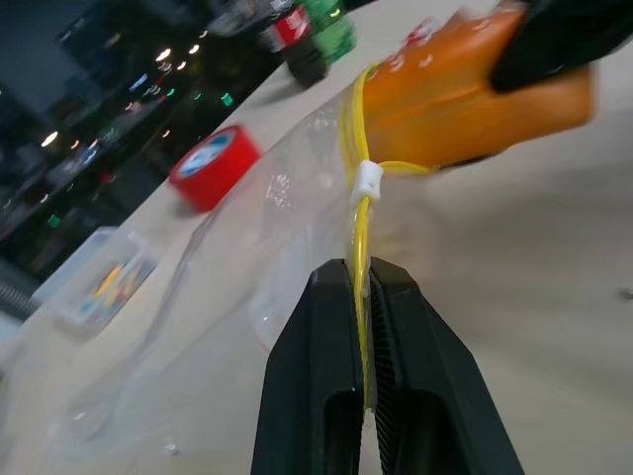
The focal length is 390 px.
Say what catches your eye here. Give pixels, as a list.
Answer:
- clear plastic bag (247, 288)

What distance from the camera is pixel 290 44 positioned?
0.50m

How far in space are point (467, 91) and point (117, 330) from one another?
1.147 feet

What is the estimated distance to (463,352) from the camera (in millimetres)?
66

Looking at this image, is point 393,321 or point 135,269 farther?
point 135,269

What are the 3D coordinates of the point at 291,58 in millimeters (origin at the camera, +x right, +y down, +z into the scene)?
(-33, -248, 513)

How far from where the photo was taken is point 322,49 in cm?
53.3

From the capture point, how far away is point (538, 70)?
103 millimetres

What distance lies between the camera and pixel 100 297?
390 mm

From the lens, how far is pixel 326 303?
74 mm

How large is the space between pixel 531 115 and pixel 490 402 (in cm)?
8.7

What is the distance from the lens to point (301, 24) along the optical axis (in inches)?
19.72

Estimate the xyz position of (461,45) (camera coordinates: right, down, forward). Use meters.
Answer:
(0.042, -0.058, 0.111)

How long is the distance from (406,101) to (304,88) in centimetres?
47.3

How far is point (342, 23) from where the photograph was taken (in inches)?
21.70

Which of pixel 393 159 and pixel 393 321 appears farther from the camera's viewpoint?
pixel 393 159

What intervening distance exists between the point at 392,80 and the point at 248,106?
1.893 feet

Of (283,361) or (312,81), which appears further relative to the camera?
(312,81)
